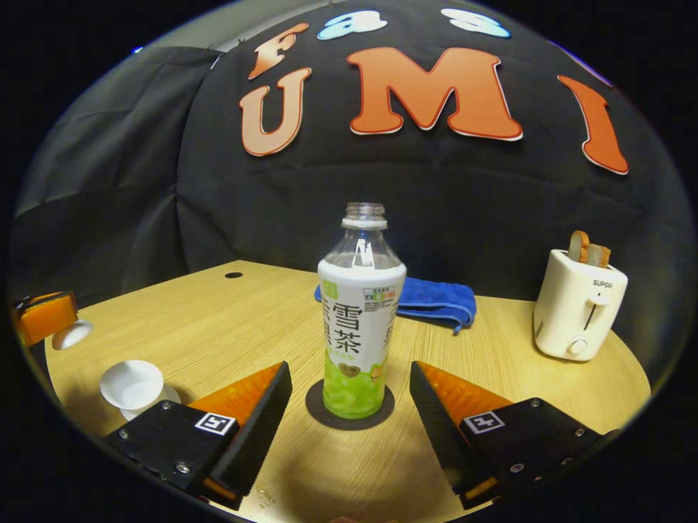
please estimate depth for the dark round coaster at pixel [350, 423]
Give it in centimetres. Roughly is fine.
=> Roughly 16 cm
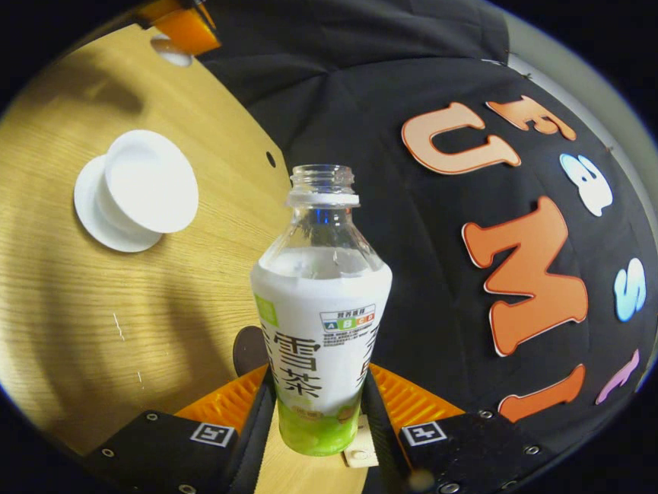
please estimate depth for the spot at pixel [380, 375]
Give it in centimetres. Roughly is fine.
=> Roughly 12 cm
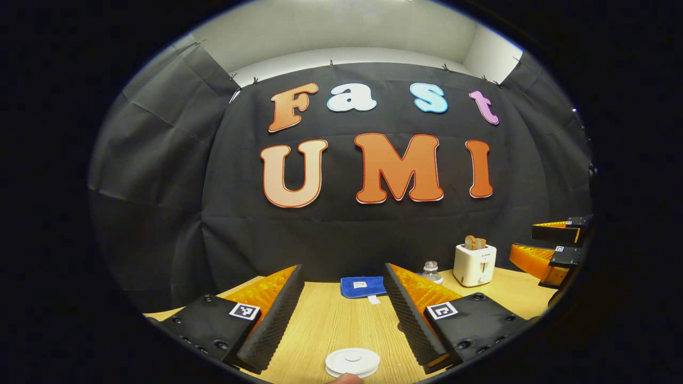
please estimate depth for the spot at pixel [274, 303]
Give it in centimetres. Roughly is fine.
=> Roughly 8 cm
